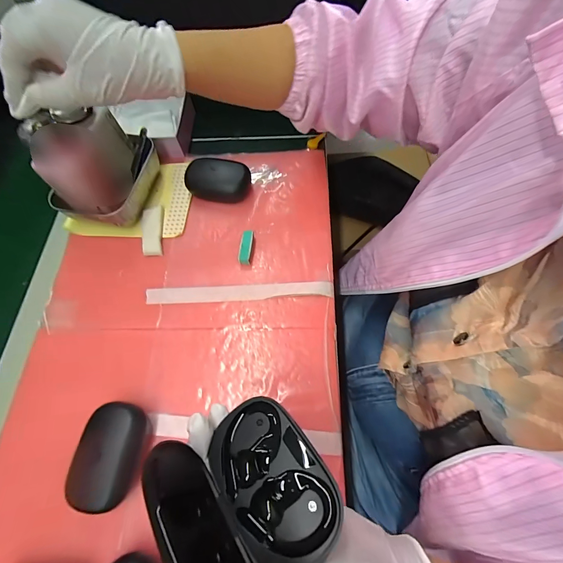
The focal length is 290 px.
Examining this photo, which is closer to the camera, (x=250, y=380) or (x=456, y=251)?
(x=456, y=251)

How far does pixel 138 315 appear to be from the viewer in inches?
13.43

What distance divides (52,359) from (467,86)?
0.465 meters

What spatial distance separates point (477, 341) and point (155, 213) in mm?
377

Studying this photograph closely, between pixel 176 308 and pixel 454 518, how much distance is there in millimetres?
310

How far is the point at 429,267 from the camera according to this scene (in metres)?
0.239

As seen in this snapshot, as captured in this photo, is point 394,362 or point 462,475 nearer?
point 462,475

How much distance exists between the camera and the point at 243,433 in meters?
0.181

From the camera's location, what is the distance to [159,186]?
411 mm

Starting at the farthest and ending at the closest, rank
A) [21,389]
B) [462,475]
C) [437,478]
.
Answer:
[21,389] > [437,478] > [462,475]

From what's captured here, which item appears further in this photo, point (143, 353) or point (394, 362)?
point (143, 353)

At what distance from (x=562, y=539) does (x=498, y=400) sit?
0.063m

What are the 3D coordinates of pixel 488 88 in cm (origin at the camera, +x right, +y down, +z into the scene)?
(14.6, -13.6, 20.6)

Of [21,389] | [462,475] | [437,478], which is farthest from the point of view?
[21,389]

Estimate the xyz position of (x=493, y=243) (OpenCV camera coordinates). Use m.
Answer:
(0.141, -0.025, 0.194)

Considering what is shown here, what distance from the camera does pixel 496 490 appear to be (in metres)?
0.172

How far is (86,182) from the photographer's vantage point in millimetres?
332

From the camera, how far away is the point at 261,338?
0.323m

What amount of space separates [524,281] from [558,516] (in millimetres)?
121

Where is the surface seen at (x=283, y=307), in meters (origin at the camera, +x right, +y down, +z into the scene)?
(0.002, 0.030, 0.337)

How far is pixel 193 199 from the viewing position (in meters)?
0.397

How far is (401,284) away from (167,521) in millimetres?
239

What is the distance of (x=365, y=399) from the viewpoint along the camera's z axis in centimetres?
35.7
